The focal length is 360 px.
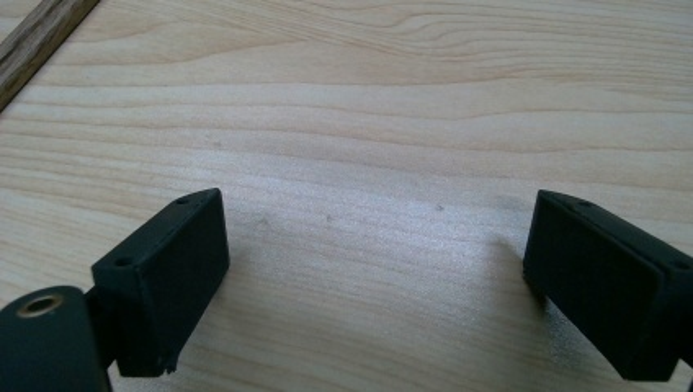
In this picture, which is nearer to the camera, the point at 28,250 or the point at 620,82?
the point at 28,250

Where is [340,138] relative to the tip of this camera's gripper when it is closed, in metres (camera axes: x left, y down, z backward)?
(0.011, -0.026, -0.007)

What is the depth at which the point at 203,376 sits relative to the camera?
8.7 cm

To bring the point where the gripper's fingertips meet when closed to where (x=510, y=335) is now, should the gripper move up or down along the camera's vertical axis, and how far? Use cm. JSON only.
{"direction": "down", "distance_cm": 3.0}

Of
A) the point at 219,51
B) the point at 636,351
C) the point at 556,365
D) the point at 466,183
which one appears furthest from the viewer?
the point at 219,51

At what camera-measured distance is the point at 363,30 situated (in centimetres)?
14.4

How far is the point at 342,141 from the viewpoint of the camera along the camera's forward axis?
119 millimetres

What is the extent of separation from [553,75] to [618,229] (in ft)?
0.288

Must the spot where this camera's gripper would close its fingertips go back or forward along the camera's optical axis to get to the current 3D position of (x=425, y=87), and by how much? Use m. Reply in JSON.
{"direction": "forward", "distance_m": 0.018}

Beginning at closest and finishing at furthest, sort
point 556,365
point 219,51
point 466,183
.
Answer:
point 556,365 < point 466,183 < point 219,51

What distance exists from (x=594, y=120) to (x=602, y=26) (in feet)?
0.170

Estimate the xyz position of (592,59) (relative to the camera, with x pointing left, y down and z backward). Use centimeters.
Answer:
(-9.6, -5.3, -13.7)

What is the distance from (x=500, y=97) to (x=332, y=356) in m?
0.104

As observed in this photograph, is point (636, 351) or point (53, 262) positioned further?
point (53, 262)

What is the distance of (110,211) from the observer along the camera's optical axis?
10.8cm

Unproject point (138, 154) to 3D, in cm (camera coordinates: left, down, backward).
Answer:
(6.9, -1.4, -11.7)

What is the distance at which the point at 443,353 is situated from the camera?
0.294ft

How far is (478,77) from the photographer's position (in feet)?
0.435

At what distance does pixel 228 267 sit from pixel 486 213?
0.253ft

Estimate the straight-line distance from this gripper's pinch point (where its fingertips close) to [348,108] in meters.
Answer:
0.040

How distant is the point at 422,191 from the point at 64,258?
0.106 metres

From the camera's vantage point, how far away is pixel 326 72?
134mm

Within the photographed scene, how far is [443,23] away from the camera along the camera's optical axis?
0.480 ft

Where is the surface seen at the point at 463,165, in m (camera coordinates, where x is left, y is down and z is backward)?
(-0.038, -0.010, -0.115)

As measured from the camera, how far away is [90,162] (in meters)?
0.115

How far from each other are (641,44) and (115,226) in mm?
203
